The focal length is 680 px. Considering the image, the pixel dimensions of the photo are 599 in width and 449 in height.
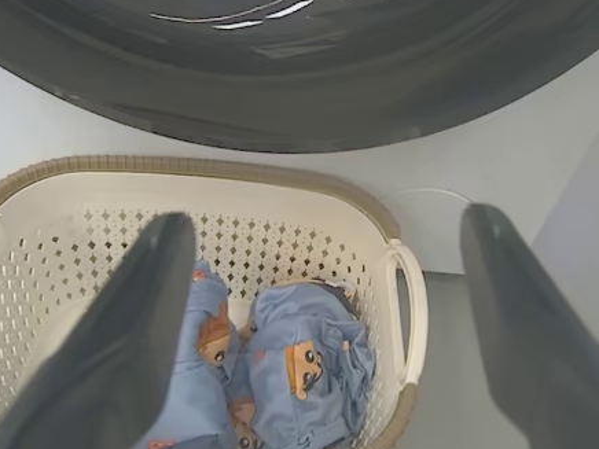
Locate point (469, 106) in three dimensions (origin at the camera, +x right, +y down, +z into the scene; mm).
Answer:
(102, -70, 403)

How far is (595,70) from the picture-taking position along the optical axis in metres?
0.438

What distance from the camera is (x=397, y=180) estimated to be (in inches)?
20.81

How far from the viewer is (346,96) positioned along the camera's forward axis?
1.330 feet

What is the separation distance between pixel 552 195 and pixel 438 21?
0.231 m

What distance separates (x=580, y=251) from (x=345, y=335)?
318mm

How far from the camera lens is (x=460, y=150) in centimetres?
49.9

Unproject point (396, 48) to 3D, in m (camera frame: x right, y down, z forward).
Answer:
(0.055, -0.098, 0.376)

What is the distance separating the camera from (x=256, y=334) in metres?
0.484

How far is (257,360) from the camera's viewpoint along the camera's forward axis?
472 mm

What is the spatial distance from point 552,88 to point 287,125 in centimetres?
18.4

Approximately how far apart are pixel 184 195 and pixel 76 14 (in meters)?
0.179

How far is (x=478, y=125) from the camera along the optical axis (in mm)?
479

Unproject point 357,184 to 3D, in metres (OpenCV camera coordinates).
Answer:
(0.045, -0.030, 0.532)

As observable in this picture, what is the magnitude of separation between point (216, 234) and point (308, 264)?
0.076 meters

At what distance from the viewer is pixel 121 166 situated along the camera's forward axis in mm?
502

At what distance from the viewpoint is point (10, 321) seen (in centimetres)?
50.1

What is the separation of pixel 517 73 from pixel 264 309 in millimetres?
240
